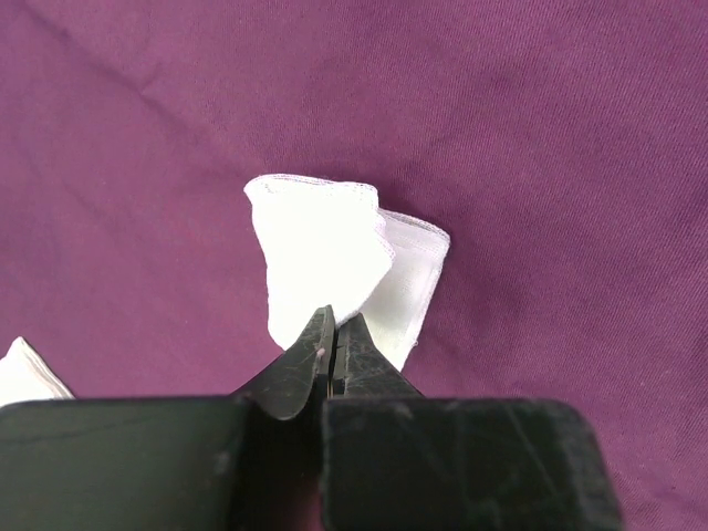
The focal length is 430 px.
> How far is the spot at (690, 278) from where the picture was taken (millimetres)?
119mm.
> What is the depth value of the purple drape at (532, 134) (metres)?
0.121m.
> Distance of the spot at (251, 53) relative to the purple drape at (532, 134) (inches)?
3.8in.
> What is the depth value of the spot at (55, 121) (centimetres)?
19.8cm.
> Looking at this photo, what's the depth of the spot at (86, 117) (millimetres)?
190mm.
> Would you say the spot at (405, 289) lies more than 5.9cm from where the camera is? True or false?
True.
